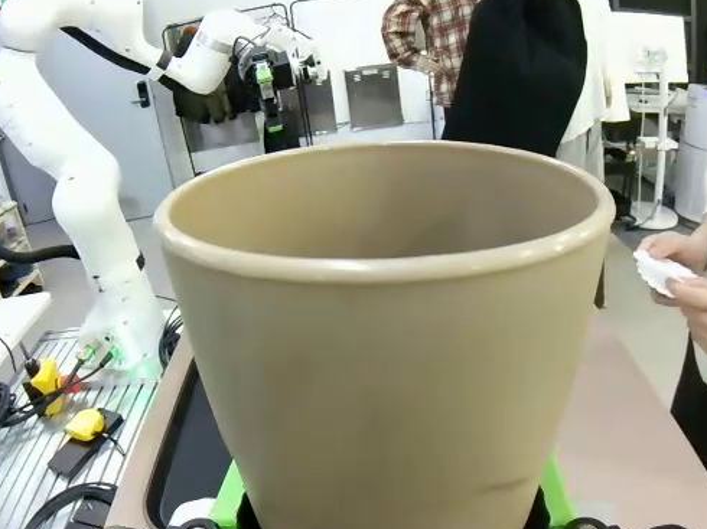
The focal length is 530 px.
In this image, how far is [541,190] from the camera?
10.4 cm

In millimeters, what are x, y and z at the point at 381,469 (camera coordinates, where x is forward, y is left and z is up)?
(75, -4, -31)

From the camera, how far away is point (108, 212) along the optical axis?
80.0cm

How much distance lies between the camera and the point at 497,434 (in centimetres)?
7.4

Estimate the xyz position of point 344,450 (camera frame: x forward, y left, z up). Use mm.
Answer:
(74, 1, -27)

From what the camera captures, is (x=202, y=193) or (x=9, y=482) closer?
(x=202, y=193)

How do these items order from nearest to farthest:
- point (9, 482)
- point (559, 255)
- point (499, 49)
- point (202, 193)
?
point (559, 255) < point (202, 193) < point (9, 482) < point (499, 49)

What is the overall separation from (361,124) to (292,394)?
4484 mm

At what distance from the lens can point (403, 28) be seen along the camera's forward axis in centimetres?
221.2

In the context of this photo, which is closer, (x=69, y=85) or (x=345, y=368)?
(x=345, y=368)

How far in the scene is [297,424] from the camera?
73 mm

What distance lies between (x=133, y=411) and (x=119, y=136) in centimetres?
378.4

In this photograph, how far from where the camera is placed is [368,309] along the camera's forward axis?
6.2 cm

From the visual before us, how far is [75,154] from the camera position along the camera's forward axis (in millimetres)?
756

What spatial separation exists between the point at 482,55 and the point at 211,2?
10.225ft

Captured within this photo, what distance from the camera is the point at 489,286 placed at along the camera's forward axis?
62 millimetres

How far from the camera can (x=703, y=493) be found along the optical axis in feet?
1.137

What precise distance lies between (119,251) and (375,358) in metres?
0.887

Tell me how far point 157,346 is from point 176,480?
46.4 centimetres

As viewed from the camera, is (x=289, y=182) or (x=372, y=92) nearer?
(x=289, y=182)

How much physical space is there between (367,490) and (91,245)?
34.05 inches

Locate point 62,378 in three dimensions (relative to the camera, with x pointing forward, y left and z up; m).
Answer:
(0.868, 0.546, -0.203)

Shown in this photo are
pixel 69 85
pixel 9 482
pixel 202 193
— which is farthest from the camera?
pixel 69 85
